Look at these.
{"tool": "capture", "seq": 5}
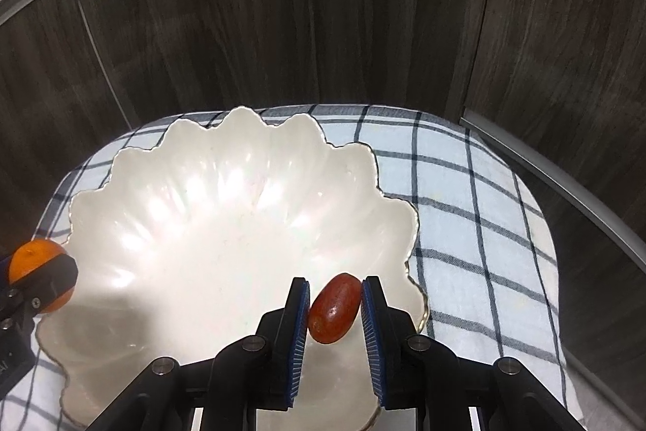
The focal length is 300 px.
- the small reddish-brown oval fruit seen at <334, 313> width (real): 0.7 in.
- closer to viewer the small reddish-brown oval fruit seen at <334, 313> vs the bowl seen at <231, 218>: The small reddish-brown oval fruit.
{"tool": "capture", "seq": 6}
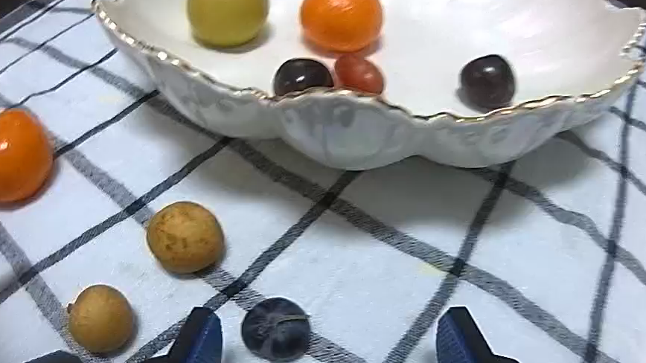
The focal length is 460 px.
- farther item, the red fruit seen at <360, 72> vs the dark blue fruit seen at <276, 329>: The red fruit.
